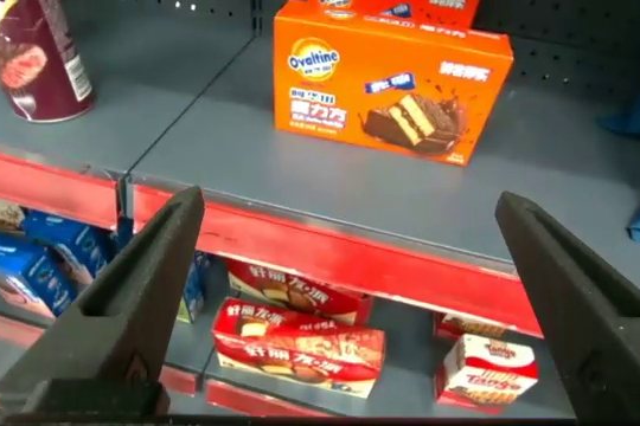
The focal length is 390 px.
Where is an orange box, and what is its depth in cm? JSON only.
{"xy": [389, 82], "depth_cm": 31.2}
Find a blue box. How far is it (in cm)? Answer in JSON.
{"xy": [14, 262], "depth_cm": 54.4}
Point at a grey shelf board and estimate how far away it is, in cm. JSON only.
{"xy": [415, 202], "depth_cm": 31.1}
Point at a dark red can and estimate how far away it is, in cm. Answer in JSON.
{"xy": [17, 27], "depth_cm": 28.8}
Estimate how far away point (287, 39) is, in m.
0.300
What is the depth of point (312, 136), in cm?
35.8
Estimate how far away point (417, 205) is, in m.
0.309
